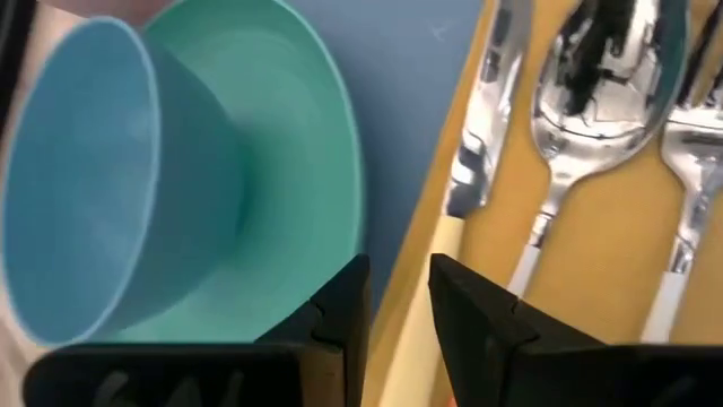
How far does the camera sit from the spoon at 588,92? about 12.5 cm
how should the end effector move to reach the fork at 690,147, relative to itself right 9.1 cm; up 3.3 cm; forward 1.6 cm
how far do the fingers have to go forward to get to the knife at 487,84 about 6.0 cm
